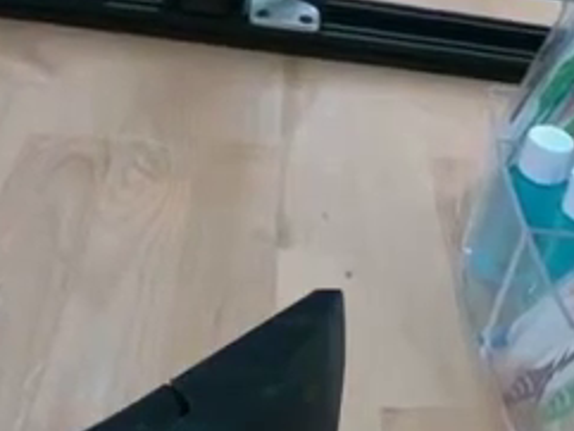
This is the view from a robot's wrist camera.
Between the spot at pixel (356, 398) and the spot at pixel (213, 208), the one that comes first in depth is the spot at pixel (356, 398).
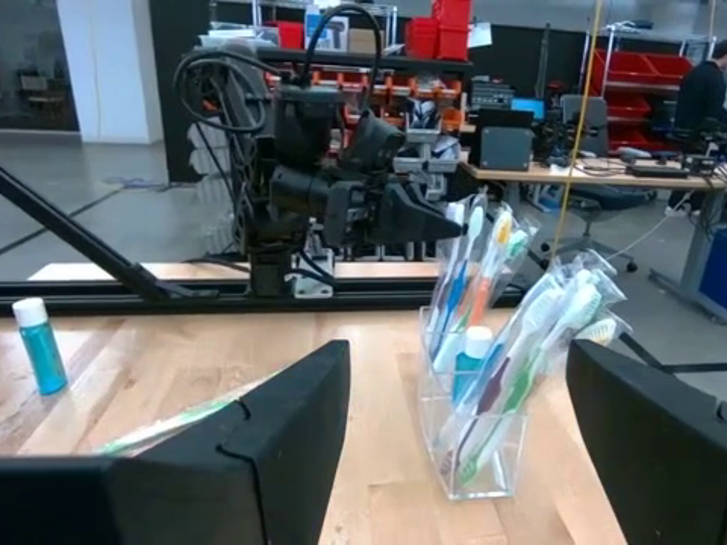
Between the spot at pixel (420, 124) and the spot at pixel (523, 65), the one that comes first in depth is the spot at pixel (420, 124).
